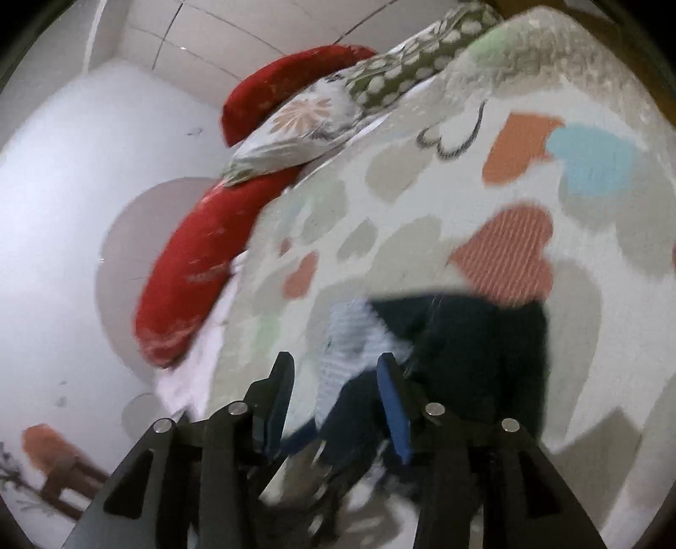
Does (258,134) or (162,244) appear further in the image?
(162,244)

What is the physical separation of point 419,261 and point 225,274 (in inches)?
27.12

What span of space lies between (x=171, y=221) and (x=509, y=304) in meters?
1.855

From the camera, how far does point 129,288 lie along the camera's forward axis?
121.4 centimetres

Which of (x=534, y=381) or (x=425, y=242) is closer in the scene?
(x=534, y=381)

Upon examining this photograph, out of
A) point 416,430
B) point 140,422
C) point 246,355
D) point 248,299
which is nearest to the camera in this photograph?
point 416,430

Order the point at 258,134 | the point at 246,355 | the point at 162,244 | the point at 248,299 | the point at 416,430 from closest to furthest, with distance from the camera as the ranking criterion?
the point at 416,430 < the point at 246,355 < the point at 248,299 < the point at 258,134 < the point at 162,244

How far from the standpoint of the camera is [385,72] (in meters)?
0.393

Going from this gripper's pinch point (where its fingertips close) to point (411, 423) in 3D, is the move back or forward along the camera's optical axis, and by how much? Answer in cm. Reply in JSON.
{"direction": "back", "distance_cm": 5.7}

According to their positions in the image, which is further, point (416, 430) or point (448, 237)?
point (448, 237)

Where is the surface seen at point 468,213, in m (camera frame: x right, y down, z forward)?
(0.123, -0.072, 0.208)

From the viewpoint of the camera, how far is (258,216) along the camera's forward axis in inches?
27.87

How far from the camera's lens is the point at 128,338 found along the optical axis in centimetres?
115.0

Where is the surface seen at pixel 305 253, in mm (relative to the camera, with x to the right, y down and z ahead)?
(-48, -63, 428)

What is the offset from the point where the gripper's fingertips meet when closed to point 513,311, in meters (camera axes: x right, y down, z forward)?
(0.116, -0.023, 0.011)

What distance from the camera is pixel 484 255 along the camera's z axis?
18.2 cm

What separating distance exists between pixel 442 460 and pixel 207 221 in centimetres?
80.8

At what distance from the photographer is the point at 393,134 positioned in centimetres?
36.8

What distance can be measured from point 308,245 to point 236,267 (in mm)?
403

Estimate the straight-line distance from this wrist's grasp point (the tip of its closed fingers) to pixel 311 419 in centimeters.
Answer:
15.4

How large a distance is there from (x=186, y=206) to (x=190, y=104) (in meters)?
1.120

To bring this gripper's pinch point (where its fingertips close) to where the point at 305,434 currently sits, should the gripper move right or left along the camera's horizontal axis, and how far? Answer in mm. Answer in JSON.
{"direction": "left", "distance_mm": 29}

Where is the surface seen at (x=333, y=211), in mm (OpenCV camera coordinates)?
(-2, -131, 412)

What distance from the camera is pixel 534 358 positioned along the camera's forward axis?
0.122 meters

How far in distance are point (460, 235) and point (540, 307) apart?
0.099 metres

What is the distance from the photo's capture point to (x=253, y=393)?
8.8cm

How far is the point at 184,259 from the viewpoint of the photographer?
71.5cm
